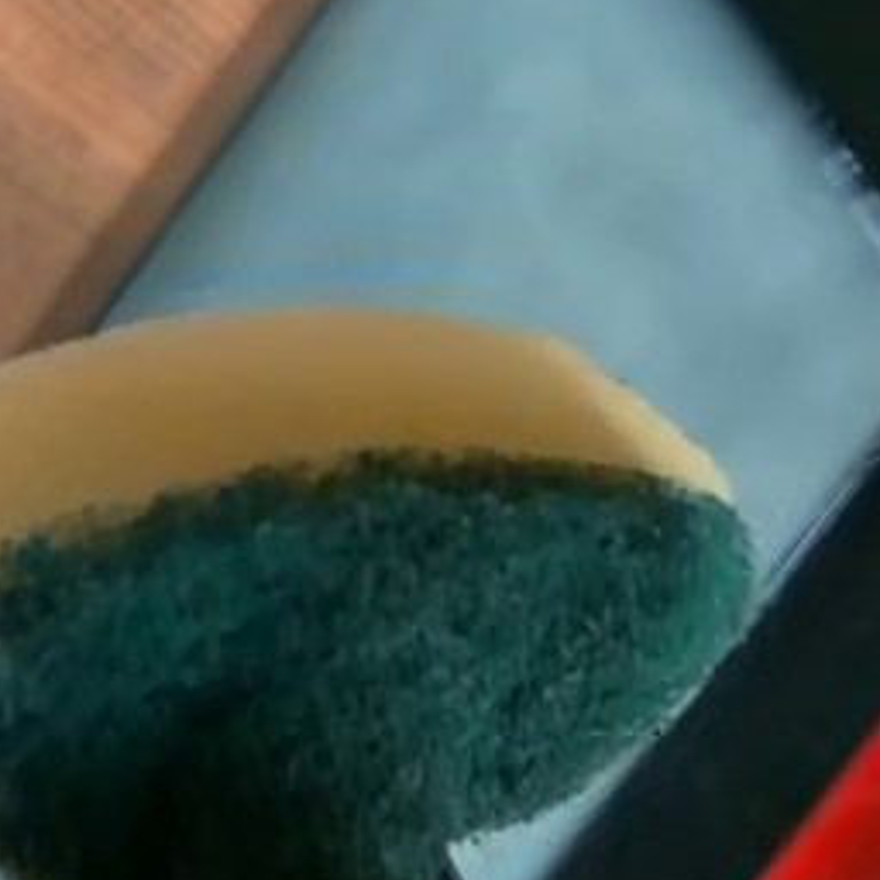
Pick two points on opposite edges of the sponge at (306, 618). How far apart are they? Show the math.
Actual size ≈ 4.8 cm
Endpoints: (52, 354), (502, 822)
Apparent size = √((502 − 52)² + (822 − 354)²) = 649 px
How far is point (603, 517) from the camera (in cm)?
7.7
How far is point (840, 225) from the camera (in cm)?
22.9
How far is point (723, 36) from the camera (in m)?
0.202
